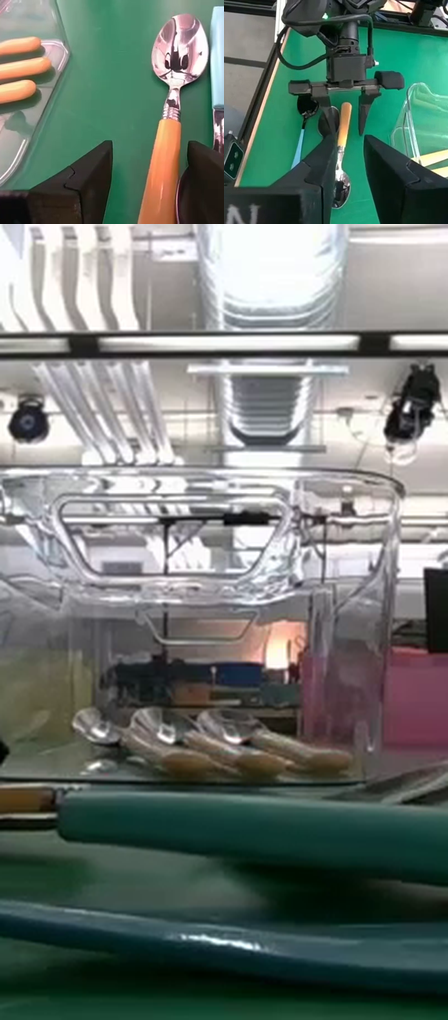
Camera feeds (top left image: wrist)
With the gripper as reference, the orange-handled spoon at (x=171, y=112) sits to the right.
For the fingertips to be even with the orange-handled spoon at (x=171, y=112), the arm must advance 0.017 m.
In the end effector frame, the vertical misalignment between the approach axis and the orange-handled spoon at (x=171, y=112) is 0.015 m up.
